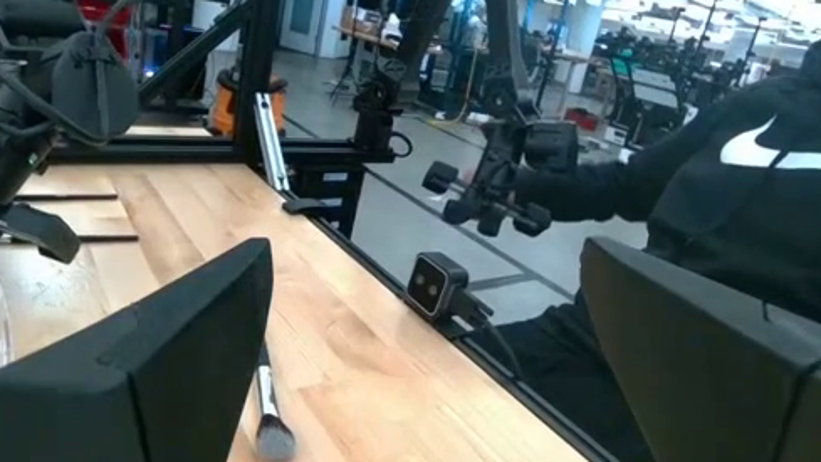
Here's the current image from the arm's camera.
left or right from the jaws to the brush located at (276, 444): left
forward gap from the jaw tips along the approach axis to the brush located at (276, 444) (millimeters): 150
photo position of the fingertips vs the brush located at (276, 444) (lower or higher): higher
